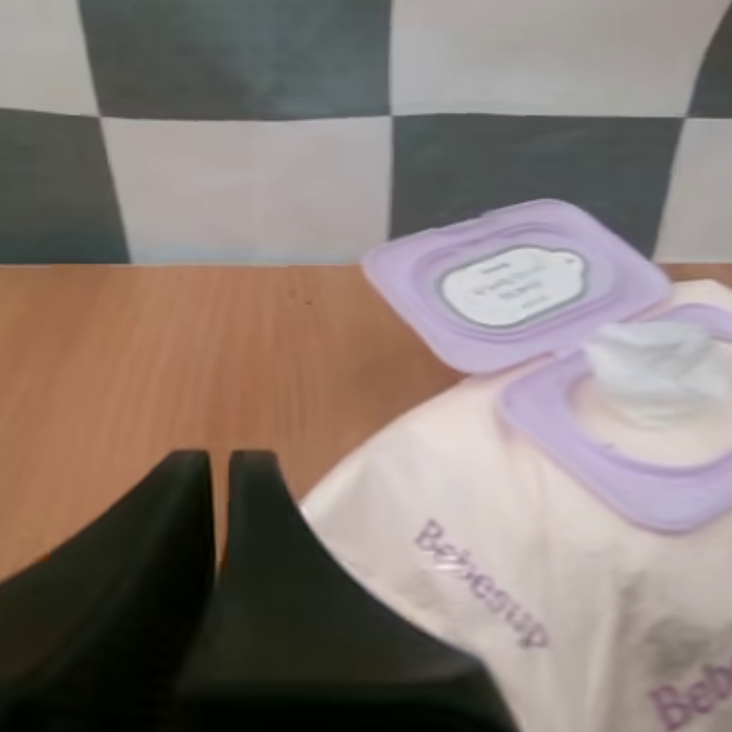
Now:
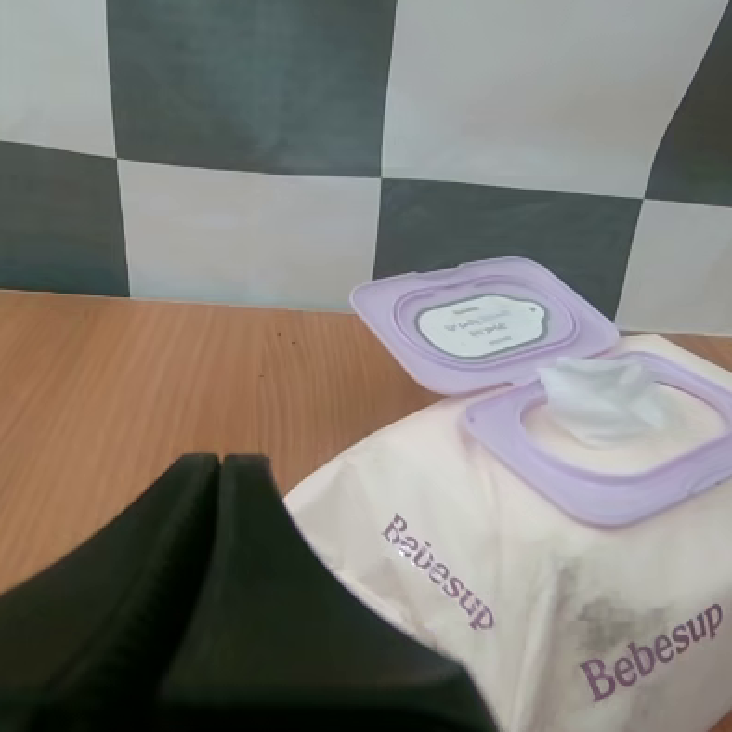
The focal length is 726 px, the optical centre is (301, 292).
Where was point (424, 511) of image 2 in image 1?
[461, 514]
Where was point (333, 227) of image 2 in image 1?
[342, 174]
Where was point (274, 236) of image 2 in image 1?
[278, 189]
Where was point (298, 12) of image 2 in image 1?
out of view
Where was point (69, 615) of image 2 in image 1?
on the gripper
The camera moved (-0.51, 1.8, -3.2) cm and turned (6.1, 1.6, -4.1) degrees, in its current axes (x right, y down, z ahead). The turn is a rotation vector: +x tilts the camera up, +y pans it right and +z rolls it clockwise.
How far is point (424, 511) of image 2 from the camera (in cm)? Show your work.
In image 1: (461, 514)
Lens distortion: small
With the camera's turn undone = (461, 514) rotated by (-6.1, -1.6, 4.1) degrees = (426, 611)
Parallax in y = 611 - 511 = 100 px
Pixels from centre = 611 - 292 = 319 px
Depth = (focal length · move down - pixels from centre · move ahead) / parallax = (726 · 1.8 - 319 · (-3.2)) / 100 = (1306.8 - (-1020.8)) / 100 = 2327.6 / 100 = 23.3 cm
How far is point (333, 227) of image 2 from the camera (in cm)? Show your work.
In image 1: (342, 174)
Lens distortion: small
With the camera's turn undone = (342, 174) rotated by (-6.1, -1.6, 4.1) degrees = (327, 255)
Parallax in y = 255 - 227 = 28 px
Pixels from centre = 255 - 292 = -37 px
Depth = (focal length · move down - pixels from centre · move ahead) / parallax = (726 · 1.8 - (-37) · (-3.2)) / 28 = (1306.8 - 118.4) / 28 = 1188.4 / 28 = 42.4 cm
